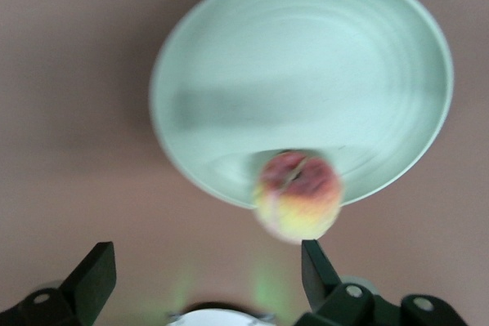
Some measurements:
<question>Calculate the tool-frame translation, excluding approach, that aligns the gripper with the pinkish-tan fruit. In cm, please.</question>
<answer>right 6.6 and up 0.0</answer>
<question>what's the forward distance to the pinkish-tan fruit from the fingertips along the tool axis
In cm, please.</question>
<answer>8.1</answer>
